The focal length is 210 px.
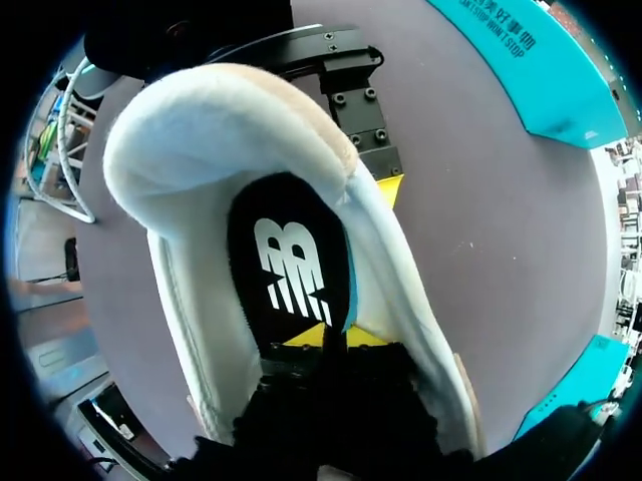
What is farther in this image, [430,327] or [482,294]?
[482,294]

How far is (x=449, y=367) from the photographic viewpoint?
0.206 feet

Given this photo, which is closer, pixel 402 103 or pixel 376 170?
pixel 376 170

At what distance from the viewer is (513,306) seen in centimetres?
13.8

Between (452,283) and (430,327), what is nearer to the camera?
(430,327)

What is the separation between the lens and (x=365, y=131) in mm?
79

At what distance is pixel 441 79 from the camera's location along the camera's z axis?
0.134 meters

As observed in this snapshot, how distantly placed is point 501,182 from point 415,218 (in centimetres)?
9.7

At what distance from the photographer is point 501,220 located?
136 mm

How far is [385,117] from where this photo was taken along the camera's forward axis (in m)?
0.135

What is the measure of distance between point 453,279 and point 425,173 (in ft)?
0.260

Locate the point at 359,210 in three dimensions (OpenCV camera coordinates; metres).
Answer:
(0.007, -0.010, 0.061)

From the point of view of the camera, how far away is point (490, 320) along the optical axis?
13.7 cm

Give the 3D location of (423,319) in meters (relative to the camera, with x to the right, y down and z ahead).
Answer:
(0.031, 0.026, 0.067)

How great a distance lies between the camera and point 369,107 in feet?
0.250

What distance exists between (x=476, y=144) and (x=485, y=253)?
0.092m

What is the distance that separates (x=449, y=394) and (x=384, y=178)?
95 millimetres

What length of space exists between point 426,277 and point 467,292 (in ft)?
0.133

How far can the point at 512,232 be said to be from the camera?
0.448 feet

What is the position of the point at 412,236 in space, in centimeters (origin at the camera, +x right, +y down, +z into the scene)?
(5.2, -0.6, 13.6)
